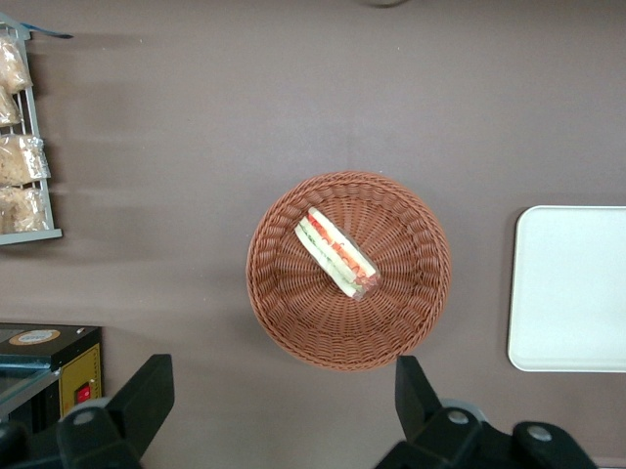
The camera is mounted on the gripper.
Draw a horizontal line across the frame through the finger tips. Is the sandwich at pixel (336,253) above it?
Yes
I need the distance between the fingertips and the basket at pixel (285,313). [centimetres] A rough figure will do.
Approx. 43 cm
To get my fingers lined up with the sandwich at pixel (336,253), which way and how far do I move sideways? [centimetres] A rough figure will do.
Right 4 cm
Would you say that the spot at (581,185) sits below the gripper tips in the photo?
No
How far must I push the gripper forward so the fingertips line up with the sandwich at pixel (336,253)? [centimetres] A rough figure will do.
Approx. 33 cm
